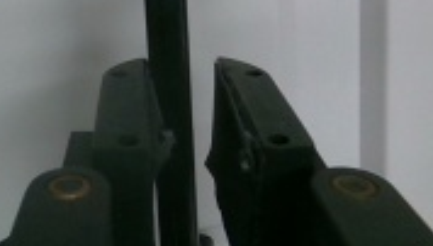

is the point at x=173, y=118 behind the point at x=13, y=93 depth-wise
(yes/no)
No.

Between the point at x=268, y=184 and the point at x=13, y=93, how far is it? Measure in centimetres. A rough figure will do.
~9 centimeters.

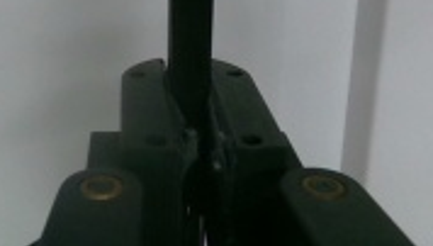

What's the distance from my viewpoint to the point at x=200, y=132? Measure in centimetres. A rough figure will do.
~9 centimeters.

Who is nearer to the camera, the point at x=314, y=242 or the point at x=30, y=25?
The point at x=314, y=242.

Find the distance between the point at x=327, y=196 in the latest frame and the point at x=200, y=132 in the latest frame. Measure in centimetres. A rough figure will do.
~3 centimeters.

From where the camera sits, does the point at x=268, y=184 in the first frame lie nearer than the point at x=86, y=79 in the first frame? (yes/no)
Yes.

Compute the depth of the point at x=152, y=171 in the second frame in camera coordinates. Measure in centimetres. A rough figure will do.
~8 centimeters.

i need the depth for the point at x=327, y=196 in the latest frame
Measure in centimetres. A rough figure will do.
~8 centimeters.

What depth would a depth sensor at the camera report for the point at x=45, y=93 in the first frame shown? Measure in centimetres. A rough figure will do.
~15 centimeters.

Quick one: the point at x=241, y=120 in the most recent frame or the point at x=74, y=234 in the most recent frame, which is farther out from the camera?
The point at x=241, y=120 in the most recent frame.

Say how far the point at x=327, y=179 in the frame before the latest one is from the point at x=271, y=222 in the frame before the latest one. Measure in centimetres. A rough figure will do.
~1 centimeter.

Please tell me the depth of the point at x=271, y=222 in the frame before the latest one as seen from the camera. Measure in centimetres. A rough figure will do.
~8 centimeters.

